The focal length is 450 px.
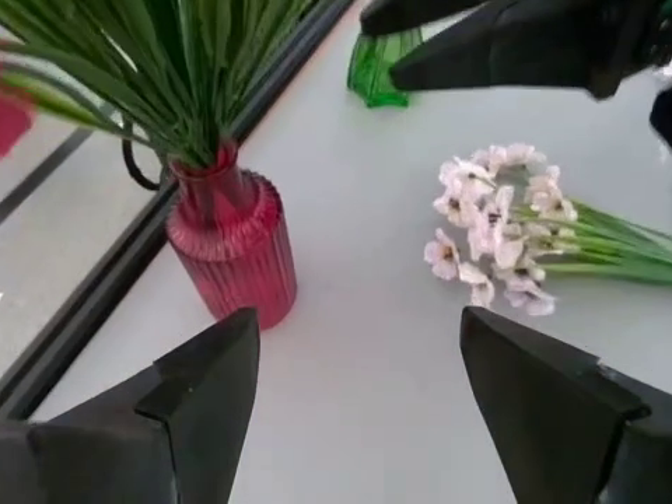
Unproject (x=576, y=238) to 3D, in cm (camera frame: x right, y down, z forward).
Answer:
(15.4, -0.9, 29.6)

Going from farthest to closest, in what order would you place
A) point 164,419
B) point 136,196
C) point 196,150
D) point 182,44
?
point 136,196, point 196,150, point 182,44, point 164,419

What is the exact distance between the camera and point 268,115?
0.384m

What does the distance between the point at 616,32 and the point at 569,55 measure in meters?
0.018

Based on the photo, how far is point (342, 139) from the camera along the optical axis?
0.367 metres

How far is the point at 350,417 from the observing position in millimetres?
252

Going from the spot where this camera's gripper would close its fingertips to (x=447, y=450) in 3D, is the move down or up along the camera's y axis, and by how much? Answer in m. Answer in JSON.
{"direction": "down", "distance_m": 0.086}

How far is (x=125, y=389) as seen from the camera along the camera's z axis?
6.5 centimetres

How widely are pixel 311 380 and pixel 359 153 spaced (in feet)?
0.598

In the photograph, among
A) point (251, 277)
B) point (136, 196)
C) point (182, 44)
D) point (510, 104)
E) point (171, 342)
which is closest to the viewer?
point (182, 44)

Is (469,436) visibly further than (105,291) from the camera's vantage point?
No

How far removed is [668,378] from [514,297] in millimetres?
92

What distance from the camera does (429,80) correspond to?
6.49 inches

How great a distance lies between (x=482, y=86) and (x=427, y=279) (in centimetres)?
15.2

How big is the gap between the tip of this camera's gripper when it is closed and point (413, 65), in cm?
10.1

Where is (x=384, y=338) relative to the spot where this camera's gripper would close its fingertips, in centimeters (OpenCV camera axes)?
(2.3, 3.2, 16.7)

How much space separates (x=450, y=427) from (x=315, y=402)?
0.075m

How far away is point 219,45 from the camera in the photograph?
0.140m

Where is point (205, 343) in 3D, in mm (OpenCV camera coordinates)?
(-24, 17, 82)

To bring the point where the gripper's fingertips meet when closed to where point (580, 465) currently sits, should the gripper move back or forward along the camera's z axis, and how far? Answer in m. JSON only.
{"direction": "back", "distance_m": 0.044}

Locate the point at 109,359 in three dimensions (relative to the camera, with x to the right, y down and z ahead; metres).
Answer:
(-0.139, 0.066, 0.271)

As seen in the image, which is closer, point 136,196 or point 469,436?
point 469,436

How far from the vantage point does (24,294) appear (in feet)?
4.210

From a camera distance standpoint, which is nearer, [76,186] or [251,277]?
[251,277]

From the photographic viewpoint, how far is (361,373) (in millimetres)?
266

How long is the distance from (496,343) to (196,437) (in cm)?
5.7

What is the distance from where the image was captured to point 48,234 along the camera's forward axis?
4.579 feet
